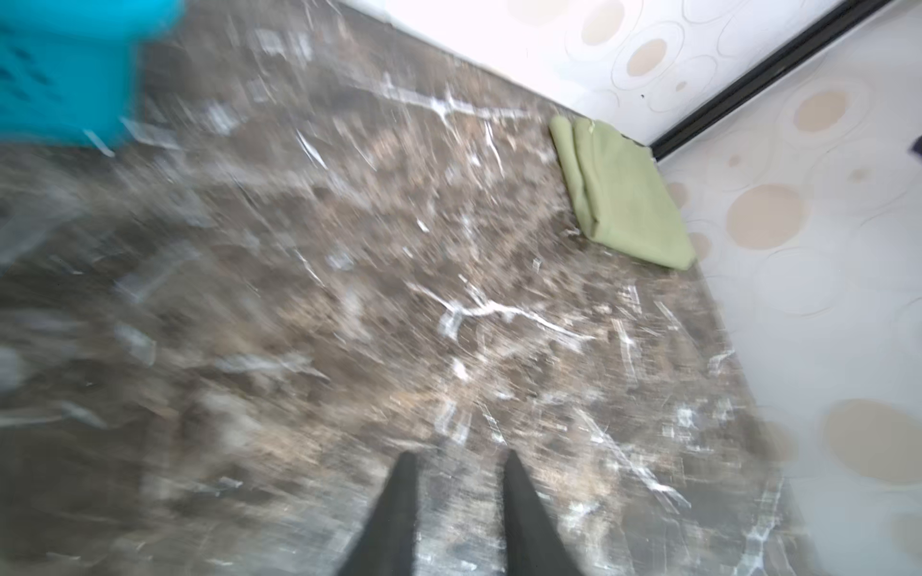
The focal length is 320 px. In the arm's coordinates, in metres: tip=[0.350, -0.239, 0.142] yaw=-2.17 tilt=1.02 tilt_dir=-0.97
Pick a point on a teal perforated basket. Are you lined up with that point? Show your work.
Teal perforated basket: pixel (78, 68)
Going straight down, the gripper lands at: (341, 465)
Error right in the image: about -0.148 m
Error up in the image: about 0.144 m
Image right, in the arm's axes = (cos(yaw), sin(yaw)) = (cos(-2.17), sin(-2.17)) = (-0.564, -0.826)
Image up, in the arm's axes = (-sin(yaw), cos(yaw)) = (0.826, -0.564)
Move = error right * image right + error up * image up = -0.148 * (-0.564, -0.826) + 0.144 * (0.826, -0.564) = (0.202, 0.041) m
Target = tip + move = (0.350, -0.239) + (0.202, 0.041) = (0.552, -0.198) m
Length of the move = sqrt(0.202^2 + 0.041^2) = 0.206 m
Lined up (within 0.02 m)? 0.206 >= 0.02, so no
